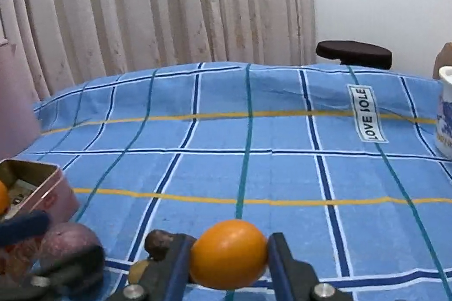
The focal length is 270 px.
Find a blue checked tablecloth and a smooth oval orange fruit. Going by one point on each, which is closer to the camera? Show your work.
Blue checked tablecloth: pixel (322, 180), depth ≈ 23.5 cm
Smooth oval orange fruit: pixel (228, 254), depth ≈ 11.0 cm
Comparison: 11.0 < 23.5
Closer: smooth oval orange fruit
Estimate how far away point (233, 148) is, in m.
0.295
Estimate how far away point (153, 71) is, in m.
0.409
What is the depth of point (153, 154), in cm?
30.5
